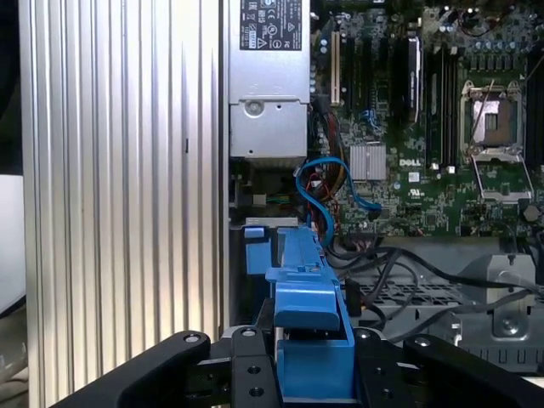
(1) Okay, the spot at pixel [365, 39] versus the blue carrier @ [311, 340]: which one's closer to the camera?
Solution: the blue carrier @ [311, 340]
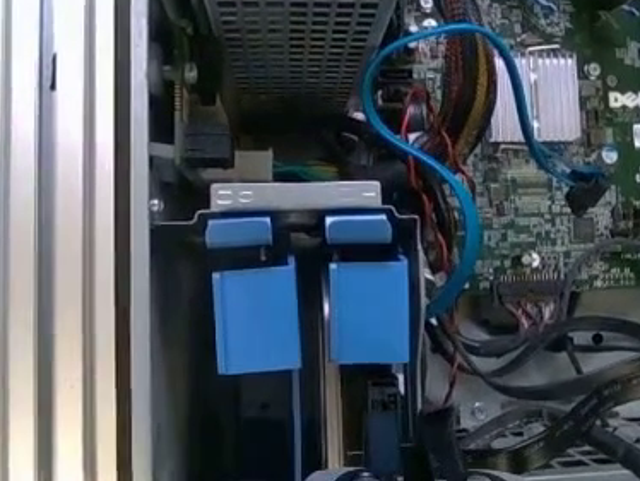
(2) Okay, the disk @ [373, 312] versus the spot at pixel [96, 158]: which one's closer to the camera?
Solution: the disk @ [373, 312]
